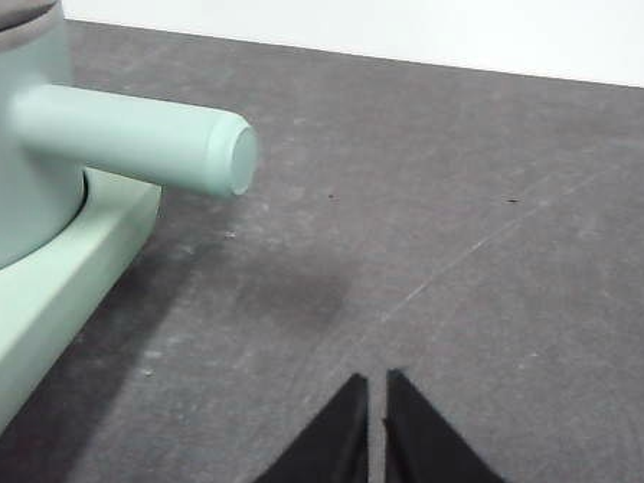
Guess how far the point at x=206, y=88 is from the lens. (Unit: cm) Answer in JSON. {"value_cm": 59.5}
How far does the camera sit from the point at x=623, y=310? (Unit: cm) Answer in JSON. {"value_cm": 34.9}
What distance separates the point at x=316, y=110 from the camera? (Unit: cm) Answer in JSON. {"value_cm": 56.8}
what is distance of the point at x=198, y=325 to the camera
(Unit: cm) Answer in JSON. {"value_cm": 32.4}
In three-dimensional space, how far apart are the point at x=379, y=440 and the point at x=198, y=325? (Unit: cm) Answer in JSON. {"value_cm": 10.9}
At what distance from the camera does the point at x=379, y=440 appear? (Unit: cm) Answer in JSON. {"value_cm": 26.8}
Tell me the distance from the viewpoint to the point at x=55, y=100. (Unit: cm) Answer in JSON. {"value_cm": 24.4}
